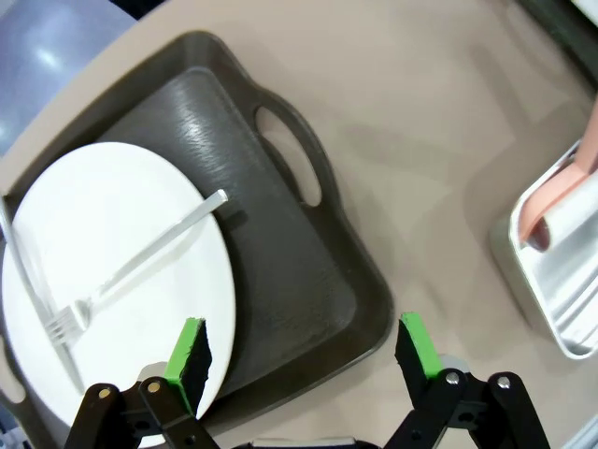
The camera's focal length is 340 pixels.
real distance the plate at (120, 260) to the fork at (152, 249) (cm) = 3.4
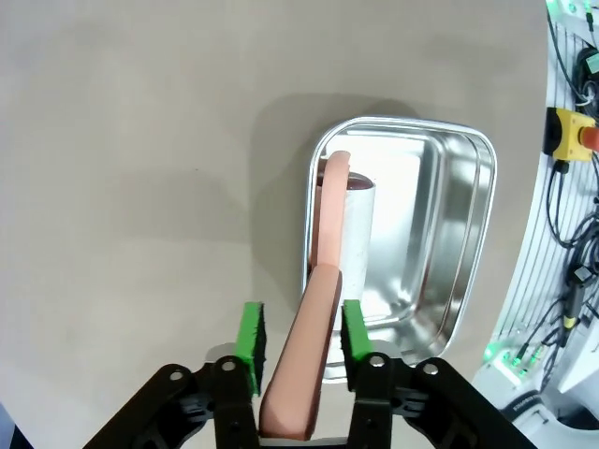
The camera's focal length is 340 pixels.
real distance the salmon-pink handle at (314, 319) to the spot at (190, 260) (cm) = 13.0
